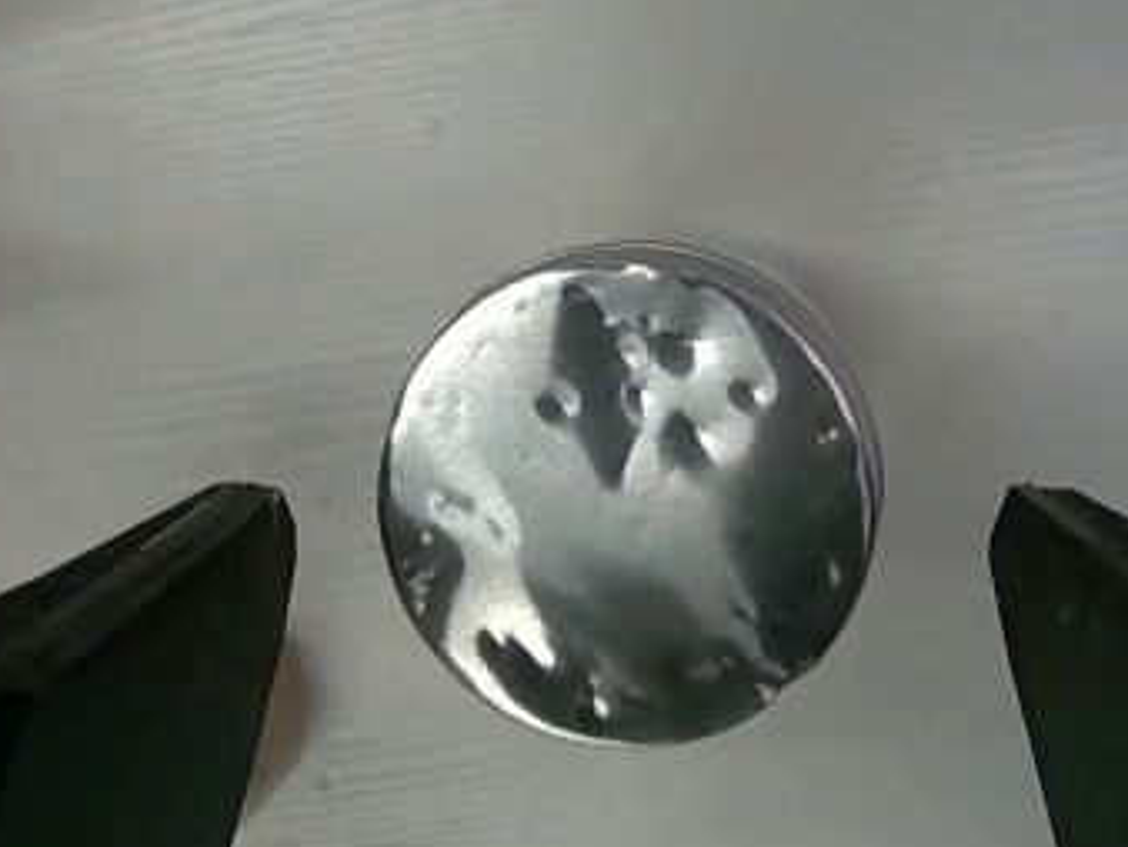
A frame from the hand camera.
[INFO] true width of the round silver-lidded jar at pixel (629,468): 6cm
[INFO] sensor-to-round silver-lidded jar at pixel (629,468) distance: 15cm
